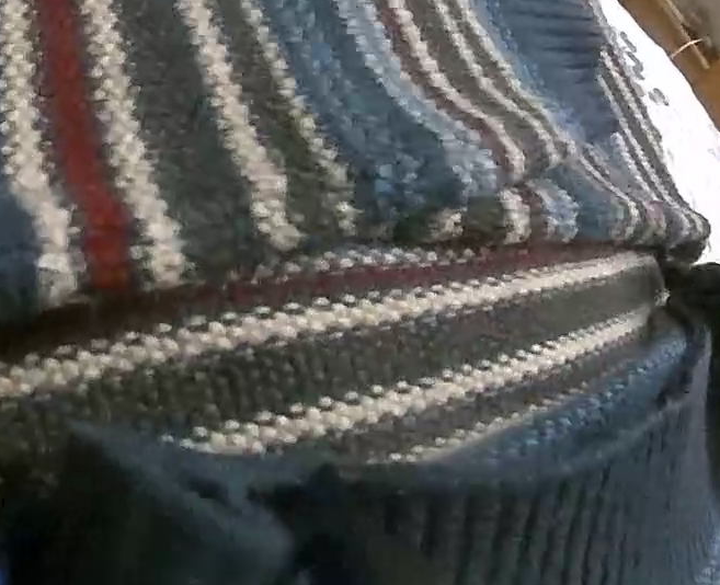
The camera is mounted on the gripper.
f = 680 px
### From where the camera sits, does point x=344, y=26 lie nearer than the striped knitted sweater near x=86, y=130?
no

### what depth is point x=478, y=294 at
Report lengths in centimetres.
19.3

### How do point x=209, y=324 and point x=466, y=126 compare, which is closer to the camera?
point x=209, y=324

